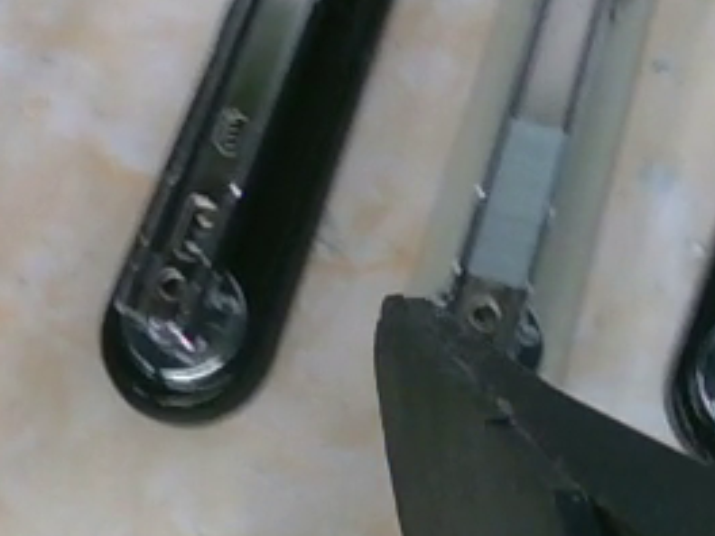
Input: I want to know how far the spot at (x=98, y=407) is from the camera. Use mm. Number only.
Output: 278
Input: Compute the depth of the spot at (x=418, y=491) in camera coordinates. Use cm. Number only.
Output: 13.2
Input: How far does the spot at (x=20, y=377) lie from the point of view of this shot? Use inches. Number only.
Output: 11.1
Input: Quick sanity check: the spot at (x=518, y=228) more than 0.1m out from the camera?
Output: Yes.
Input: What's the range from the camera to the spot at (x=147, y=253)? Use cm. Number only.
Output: 26.2
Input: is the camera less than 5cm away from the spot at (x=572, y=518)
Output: No.
